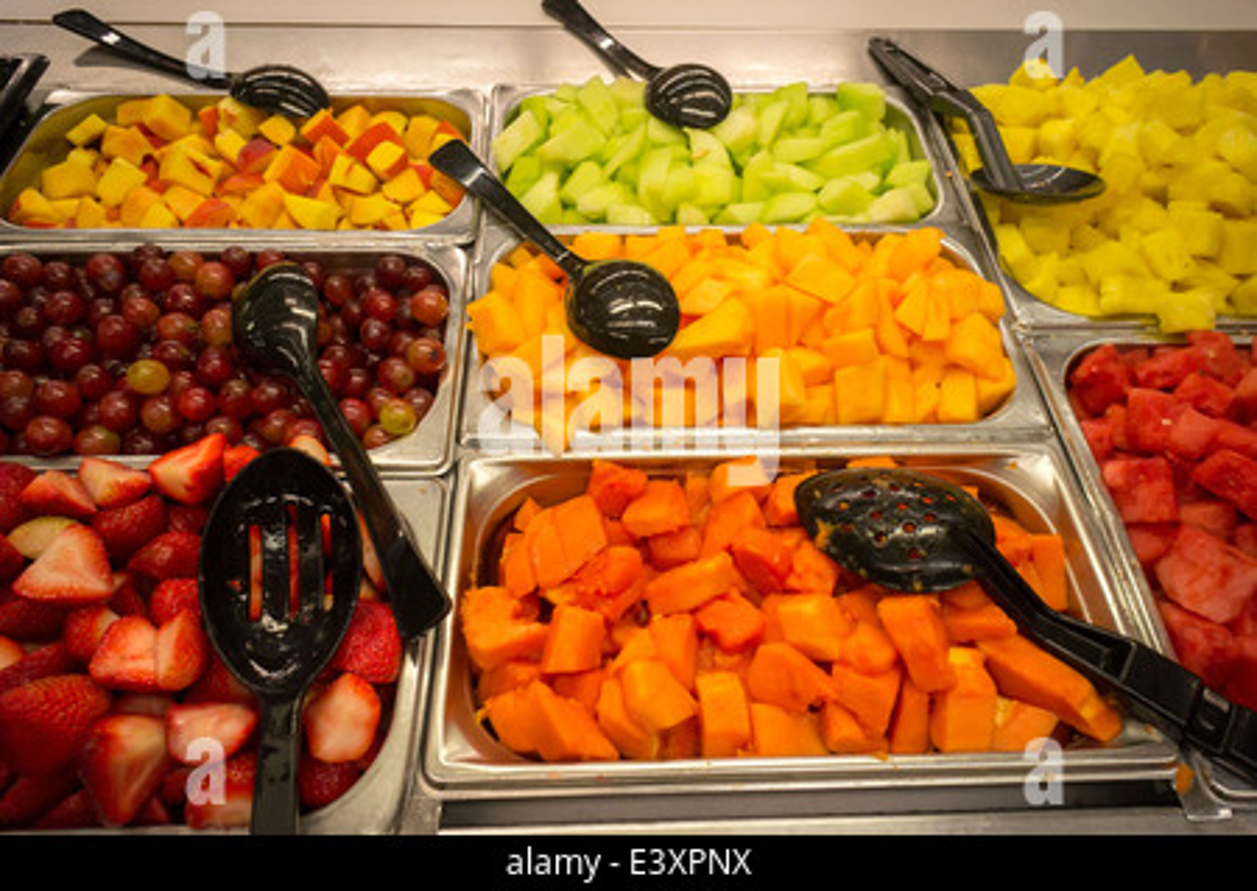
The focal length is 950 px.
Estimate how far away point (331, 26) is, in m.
0.756
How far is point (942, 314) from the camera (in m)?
0.521
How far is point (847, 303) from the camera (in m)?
0.521
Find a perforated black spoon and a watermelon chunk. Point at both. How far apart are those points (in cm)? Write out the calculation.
Perforated black spoon: at (280, 610), depth: about 41.7 cm
Watermelon chunk: at (1199, 643), depth: about 44.2 cm
Difference in the image plane: about 41.7 cm
Depth difference = 44.2 - 41.7 = 2.5 cm
Total distance = sqrt(difference in the image plane^2 + depth difference^2) = sqrt(41.7^2 + 2.5^2) = 41.8 cm
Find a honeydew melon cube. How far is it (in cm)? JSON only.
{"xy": [853, 157], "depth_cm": 64.0}
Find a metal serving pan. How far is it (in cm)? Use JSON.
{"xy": [769, 777], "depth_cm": 40.5}
